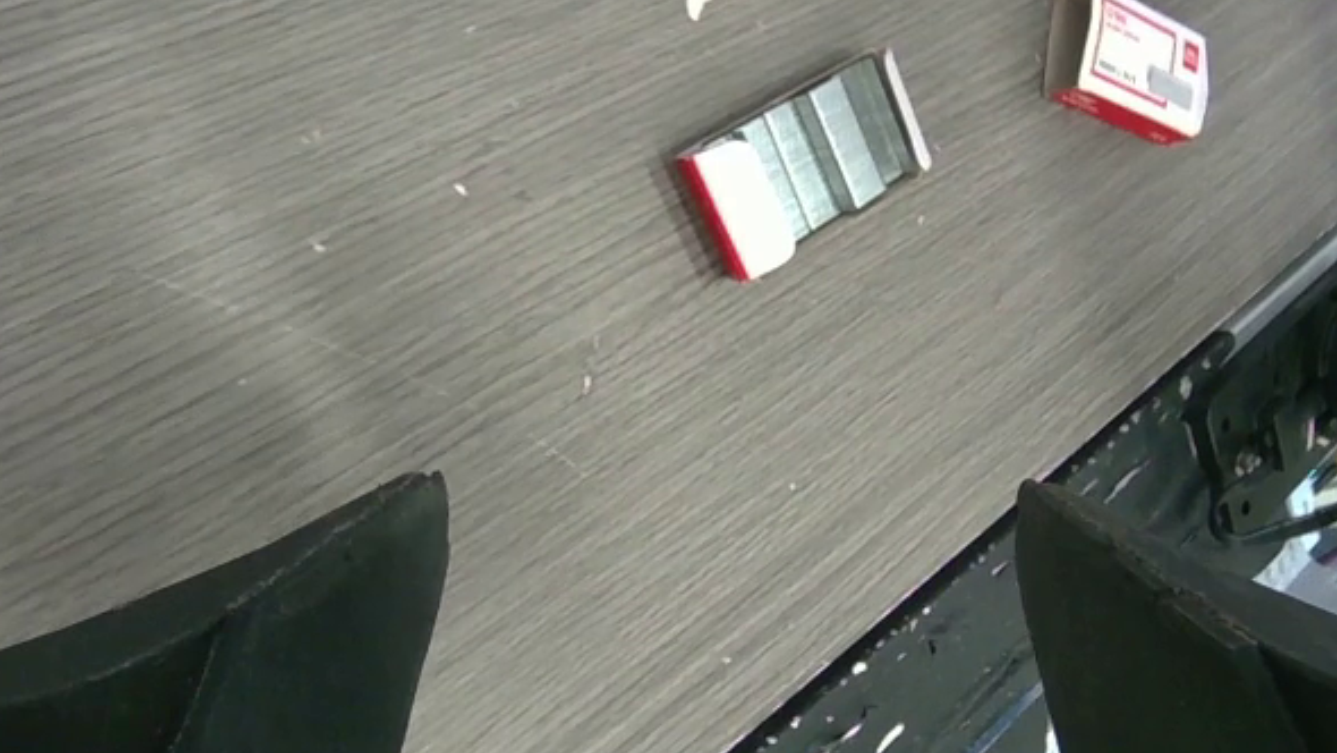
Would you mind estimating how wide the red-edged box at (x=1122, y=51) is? ~4.1 centimeters.
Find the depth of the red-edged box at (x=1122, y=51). ~33.0 centimeters.
